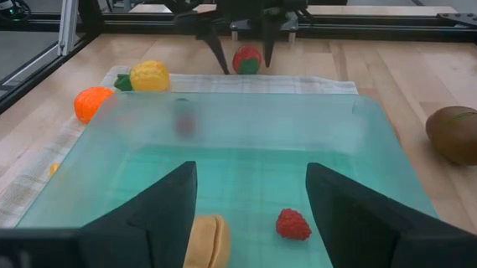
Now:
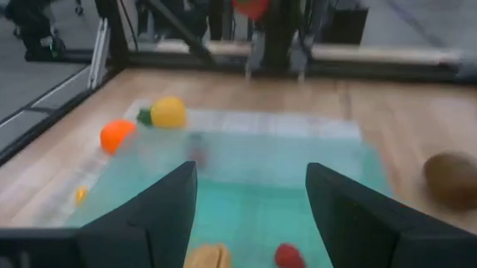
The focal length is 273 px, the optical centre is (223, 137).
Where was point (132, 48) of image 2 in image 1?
[106, 9]
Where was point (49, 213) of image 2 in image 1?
[20, 193]
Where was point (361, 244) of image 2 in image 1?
on the gripper
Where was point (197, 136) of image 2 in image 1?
[183, 101]
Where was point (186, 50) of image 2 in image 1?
[167, 10]
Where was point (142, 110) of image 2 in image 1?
[120, 77]
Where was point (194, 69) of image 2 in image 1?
[176, 33]
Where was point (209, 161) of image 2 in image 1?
[198, 126]
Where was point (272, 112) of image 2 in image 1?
[263, 74]
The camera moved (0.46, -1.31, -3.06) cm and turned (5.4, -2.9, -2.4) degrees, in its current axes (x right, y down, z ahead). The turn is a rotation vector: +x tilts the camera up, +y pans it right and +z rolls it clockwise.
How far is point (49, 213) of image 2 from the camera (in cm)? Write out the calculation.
Match in image 1: (20, 193)
Lens distortion: small
Without the rotation = (20, 193) rotated by (-5.4, 2.9, 2.4) degrees = (34, 210)
Shift in x = 34 - 49 = -15 px
Pixels from centre = 34 - 223 = -189 px
Depth = (focal length * move right - pixels from centre * move ahead) / shift = (273 * 0.46 - (-189) * (-3.06)) / (-15) = (125.58 - 578.34) / (-15) = -452.76 / (-15) = 30.2 cm
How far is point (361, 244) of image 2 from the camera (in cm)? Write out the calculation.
Match in image 1: it moves with the camera, so can't triangulate
Estimated depth ~ 7.1 cm
